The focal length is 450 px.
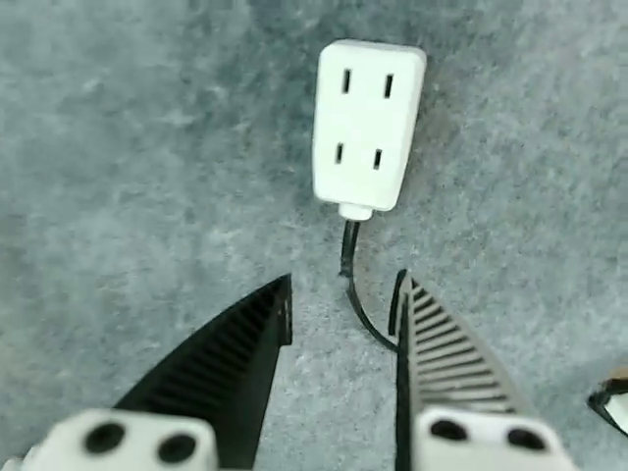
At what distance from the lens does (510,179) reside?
0.535ft

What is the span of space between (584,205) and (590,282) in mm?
40

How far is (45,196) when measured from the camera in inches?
6.34

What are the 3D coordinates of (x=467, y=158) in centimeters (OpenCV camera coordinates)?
(5.7, -2.5, 15.7)

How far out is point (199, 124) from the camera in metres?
0.149

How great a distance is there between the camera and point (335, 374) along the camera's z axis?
0.207 metres

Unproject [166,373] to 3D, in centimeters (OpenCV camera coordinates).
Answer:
(-2.9, 2.9, 9.2)

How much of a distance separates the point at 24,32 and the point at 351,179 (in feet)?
0.356

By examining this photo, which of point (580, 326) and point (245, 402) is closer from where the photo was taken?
point (245, 402)

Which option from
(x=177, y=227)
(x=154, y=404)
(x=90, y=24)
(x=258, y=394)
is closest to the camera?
(x=154, y=404)

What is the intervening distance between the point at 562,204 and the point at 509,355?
77 millimetres

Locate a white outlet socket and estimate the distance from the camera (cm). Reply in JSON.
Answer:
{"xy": [368, 122], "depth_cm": 13.3}

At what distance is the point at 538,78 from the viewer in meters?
0.145

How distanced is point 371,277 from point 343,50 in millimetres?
91

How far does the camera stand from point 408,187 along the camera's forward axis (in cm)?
16.1

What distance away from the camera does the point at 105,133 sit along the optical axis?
0.493ft

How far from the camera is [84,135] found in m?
0.150

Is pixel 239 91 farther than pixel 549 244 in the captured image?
No
